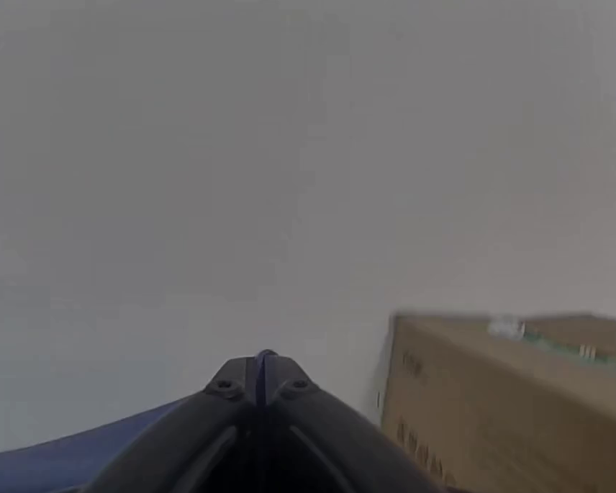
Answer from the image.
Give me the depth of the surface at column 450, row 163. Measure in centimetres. The surface at column 450, row 163 sits about 82.3 cm away.
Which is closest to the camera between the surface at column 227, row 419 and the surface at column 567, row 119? Pretty sure it's the surface at column 227, row 419.
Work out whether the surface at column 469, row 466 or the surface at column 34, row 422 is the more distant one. The surface at column 34, row 422 is farther.
